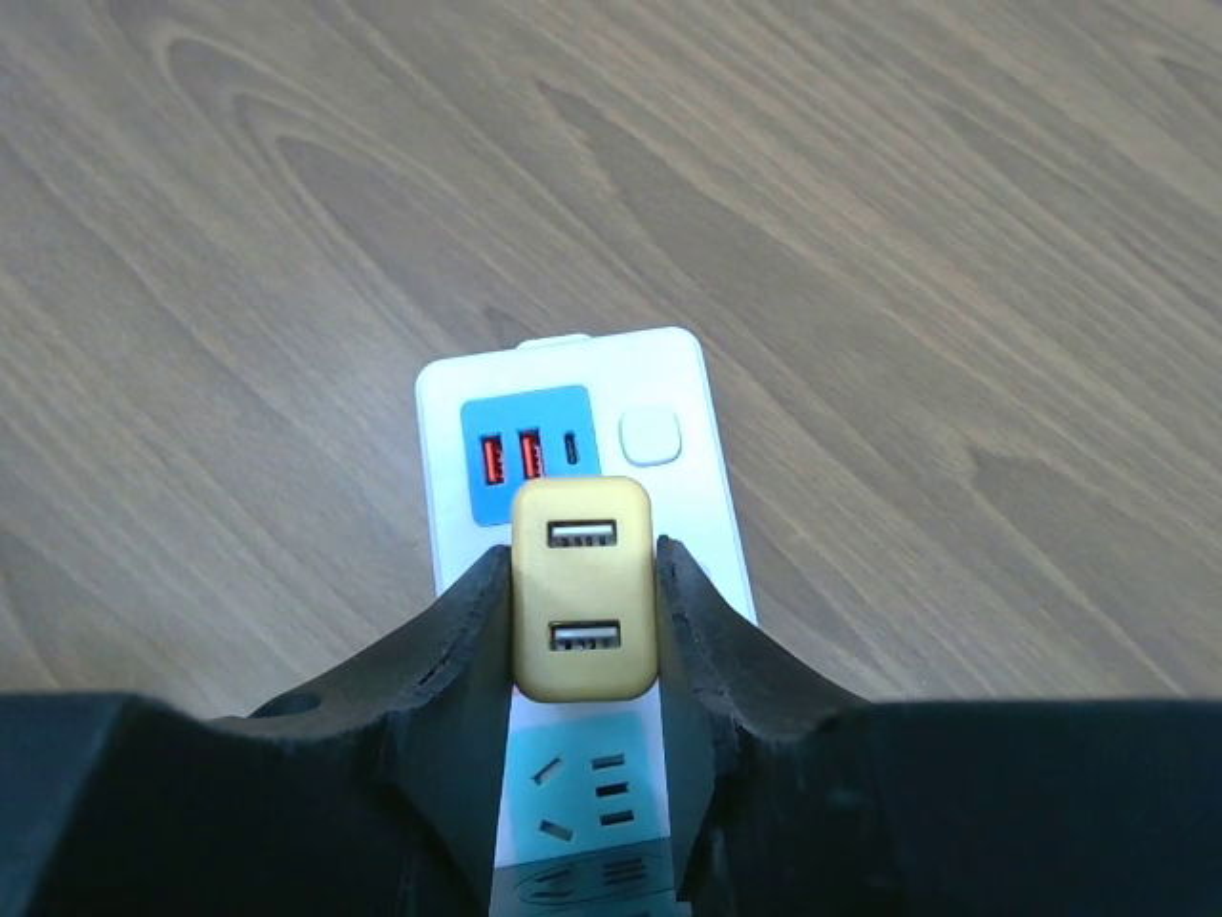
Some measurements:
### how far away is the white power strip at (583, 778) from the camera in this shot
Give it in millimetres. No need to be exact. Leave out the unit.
177

